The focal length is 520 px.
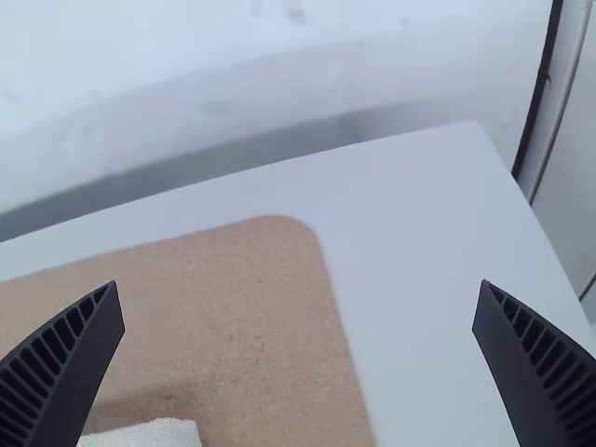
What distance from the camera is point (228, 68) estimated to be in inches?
26.45

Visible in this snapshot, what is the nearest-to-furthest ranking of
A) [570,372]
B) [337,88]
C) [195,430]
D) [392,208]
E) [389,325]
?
[570,372]
[195,430]
[389,325]
[392,208]
[337,88]

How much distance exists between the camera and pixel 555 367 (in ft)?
0.323

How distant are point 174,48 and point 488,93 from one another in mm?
513

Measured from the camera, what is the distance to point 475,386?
12.58 inches

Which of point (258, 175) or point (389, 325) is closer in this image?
point (389, 325)

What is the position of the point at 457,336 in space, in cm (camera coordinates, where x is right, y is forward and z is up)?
(10.8, 34.3, -7.2)

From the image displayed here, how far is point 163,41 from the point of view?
0.611 metres

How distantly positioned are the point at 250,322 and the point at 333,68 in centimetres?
46.4

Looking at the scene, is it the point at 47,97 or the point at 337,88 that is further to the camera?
the point at 337,88

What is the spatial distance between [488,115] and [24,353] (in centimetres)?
87.3

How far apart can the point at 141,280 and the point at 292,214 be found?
135 millimetres

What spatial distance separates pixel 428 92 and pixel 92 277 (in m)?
0.593

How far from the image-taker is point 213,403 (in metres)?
0.329

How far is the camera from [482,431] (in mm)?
299

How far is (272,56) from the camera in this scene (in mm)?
669

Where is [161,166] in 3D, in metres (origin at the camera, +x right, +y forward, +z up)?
(-0.230, 0.795, 0.111)

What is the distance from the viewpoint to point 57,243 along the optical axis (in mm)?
427

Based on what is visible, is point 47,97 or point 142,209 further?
point 47,97

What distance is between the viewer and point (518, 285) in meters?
0.360

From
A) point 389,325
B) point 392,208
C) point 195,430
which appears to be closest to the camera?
point 195,430

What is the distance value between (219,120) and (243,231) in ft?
1.257

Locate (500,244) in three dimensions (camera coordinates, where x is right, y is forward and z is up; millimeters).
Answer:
(156, 382, -8)
